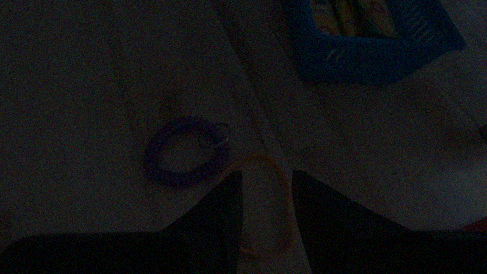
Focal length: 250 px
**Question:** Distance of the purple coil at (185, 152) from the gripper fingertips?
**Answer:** 7.9 centimeters

